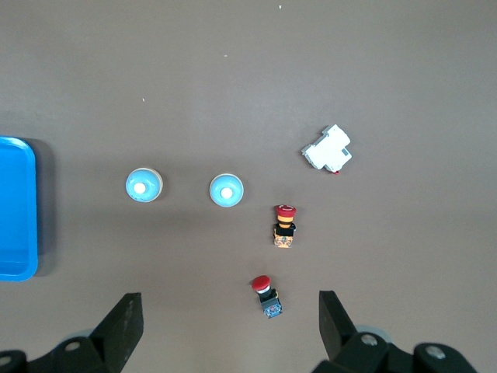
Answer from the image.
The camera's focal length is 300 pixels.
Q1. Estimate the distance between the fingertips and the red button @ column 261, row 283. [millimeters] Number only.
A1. 448

